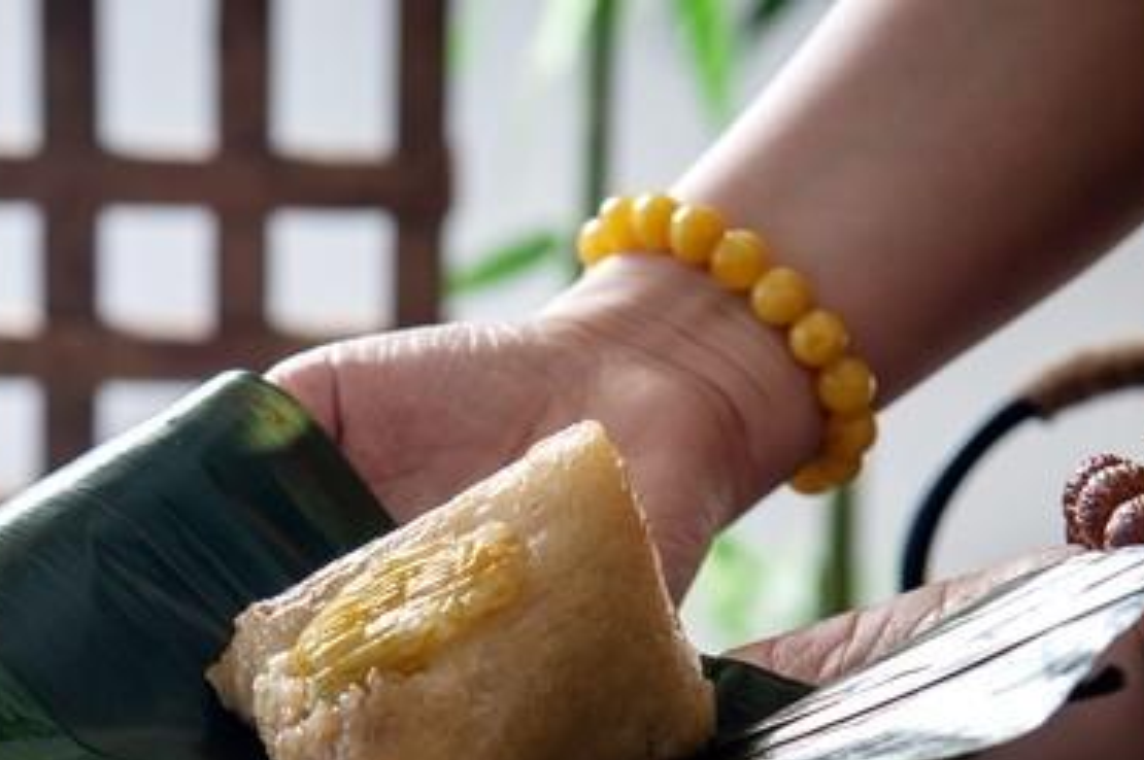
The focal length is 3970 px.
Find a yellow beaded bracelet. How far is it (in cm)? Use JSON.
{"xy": [765, 301], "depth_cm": 92.0}
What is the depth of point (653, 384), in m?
0.920
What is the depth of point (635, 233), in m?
0.935
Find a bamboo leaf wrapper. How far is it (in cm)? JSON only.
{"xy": [159, 610], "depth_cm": 80.7}
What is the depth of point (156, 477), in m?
0.821
